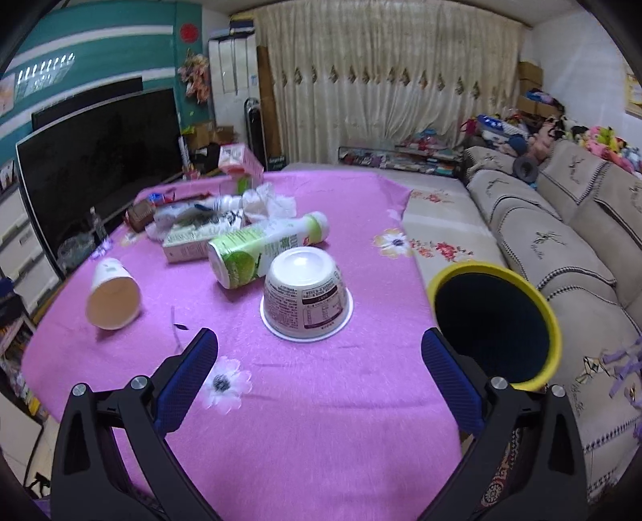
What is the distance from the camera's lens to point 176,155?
5.834ft

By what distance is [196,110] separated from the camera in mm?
2012

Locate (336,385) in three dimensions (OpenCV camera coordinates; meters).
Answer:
(0.014, 0.099, 0.180)

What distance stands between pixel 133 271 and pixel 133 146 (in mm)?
1810

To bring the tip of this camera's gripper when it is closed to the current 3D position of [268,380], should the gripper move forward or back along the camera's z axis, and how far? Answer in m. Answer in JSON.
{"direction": "forward", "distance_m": 0.054}

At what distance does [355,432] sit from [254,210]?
0.320 meters

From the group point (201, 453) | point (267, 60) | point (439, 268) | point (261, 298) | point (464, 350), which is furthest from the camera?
point (267, 60)

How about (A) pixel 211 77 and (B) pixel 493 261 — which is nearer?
(B) pixel 493 261

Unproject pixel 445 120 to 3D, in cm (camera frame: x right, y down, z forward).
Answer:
(137.6, -155.3, 211.3)

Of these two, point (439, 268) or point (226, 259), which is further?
point (439, 268)

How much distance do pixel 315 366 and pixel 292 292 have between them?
6.6 cm

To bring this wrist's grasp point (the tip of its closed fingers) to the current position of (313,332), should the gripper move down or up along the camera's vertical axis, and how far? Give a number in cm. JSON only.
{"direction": "down", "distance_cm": 2.5}

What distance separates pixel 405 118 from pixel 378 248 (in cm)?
269.0

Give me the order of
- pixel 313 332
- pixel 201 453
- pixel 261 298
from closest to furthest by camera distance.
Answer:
pixel 201 453 < pixel 313 332 < pixel 261 298

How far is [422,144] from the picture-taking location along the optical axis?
7.467 ft

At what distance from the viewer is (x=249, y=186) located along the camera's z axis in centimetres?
43.7

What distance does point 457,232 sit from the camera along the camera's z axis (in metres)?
1.301

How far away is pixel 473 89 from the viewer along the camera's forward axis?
1.737m

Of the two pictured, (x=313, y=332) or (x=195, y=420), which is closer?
(x=195, y=420)

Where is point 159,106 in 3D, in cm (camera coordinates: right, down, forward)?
(-133.8, -130.5, 142.4)

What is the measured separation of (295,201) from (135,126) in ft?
6.213

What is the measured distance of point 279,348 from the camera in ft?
0.686

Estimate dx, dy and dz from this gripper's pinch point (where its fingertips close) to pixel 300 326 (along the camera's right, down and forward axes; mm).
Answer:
(-17, 19, 79)

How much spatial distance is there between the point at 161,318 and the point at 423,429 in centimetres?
28.3

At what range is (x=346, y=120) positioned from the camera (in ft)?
8.276

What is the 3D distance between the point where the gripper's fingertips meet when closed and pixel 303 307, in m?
0.073

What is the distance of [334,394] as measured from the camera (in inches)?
6.83
